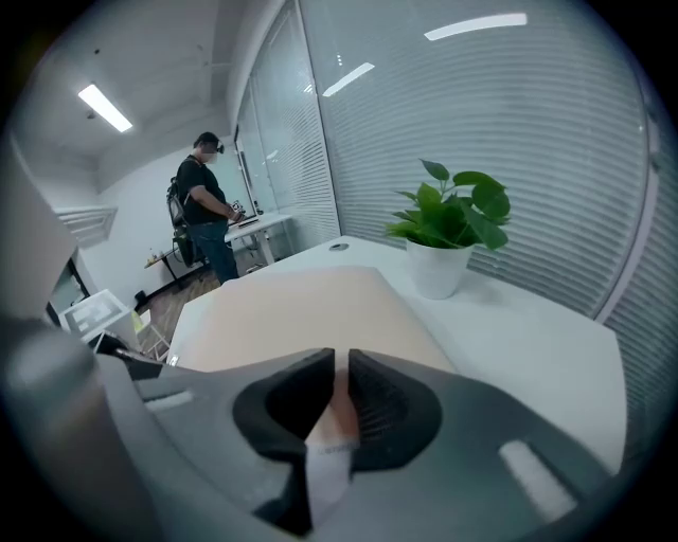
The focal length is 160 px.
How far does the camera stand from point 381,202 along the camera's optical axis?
0.587 metres

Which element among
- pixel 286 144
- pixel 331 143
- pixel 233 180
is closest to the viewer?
pixel 331 143

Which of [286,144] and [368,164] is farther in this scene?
[286,144]

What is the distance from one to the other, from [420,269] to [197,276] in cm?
395.5

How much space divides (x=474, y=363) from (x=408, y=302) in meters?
0.134

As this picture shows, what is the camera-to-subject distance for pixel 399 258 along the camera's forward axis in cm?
38.6

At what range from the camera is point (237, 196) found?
2898 millimetres

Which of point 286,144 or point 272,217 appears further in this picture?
point 272,217

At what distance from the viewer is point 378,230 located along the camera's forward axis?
2.171ft

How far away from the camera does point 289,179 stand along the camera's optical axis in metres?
1.131

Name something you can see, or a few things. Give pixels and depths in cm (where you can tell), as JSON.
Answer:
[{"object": "table", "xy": [530, 328]}, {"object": "potted green plant", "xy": [450, 217], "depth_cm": 18.3}, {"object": "board", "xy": [297, 308]}]

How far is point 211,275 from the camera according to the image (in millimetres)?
2589

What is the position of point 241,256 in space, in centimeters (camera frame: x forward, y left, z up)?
(288.6, 194.8, 26.4)

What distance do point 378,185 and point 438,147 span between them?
0.841 ft

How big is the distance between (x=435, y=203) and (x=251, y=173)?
2.777 metres

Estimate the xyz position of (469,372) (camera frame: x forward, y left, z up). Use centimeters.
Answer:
(13.3, -14.9, -11.7)

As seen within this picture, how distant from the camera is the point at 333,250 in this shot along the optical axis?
512 mm

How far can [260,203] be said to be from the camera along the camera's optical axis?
7.585ft
